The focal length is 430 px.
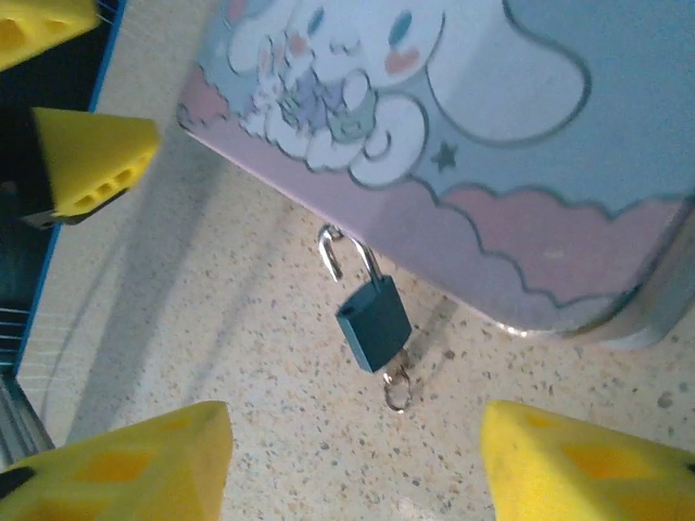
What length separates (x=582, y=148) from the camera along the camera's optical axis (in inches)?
2.52

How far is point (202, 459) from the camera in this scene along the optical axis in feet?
0.258

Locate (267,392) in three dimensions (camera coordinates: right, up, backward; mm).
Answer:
(-41, -64, -211)

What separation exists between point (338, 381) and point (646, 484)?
0.441ft

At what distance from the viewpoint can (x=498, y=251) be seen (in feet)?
0.229

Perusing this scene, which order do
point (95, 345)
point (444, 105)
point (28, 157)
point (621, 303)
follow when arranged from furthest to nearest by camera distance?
point (95, 345) > point (28, 157) > point (444, 105) > point (621, 303)

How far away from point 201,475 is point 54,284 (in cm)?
53.4

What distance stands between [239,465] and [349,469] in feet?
0.241

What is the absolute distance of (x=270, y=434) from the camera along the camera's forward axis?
8.03 inches

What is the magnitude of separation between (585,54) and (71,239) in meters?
0.563

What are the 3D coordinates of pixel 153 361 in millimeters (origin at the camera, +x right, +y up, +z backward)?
(-138, -68, -298)

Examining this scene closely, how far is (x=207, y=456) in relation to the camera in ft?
0.268

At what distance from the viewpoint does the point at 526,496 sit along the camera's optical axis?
7.1 cm

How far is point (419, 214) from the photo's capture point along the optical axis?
8.2 centimetres

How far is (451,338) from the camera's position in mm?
153

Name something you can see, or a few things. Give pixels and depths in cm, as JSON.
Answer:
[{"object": "pastel tin", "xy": [510, 141], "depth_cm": 7.2}, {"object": "key", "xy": [397, 385], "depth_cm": 16.3}, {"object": "padlock", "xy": [373, 322], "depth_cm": 14.0}]

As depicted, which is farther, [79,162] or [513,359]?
[79,162]
